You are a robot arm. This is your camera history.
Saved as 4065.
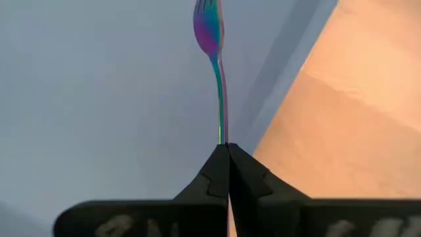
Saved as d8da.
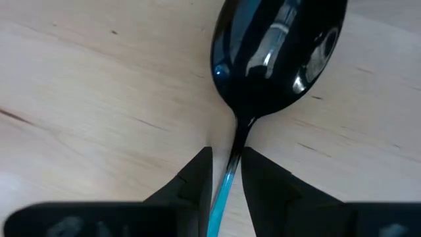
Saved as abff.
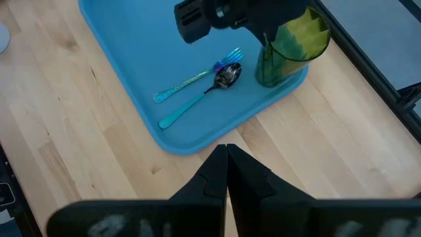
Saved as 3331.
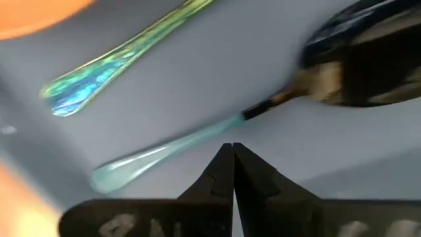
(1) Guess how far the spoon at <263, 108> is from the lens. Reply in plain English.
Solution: Close to 4.2 inches.
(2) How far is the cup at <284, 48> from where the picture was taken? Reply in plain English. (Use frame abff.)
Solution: The depth is 13.4 inches.
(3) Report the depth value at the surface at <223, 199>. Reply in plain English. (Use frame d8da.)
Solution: Depth: 4.5 inches.
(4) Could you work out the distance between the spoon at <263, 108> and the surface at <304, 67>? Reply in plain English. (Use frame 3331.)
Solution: Straight line: 1.0 inches.
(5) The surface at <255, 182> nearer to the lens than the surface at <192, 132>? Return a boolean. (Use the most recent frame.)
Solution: true
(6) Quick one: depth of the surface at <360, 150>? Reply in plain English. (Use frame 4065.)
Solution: The depth is 6.6 inches.
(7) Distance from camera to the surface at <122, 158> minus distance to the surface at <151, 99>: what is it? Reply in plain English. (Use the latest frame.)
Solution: That's about 0.8 inches.
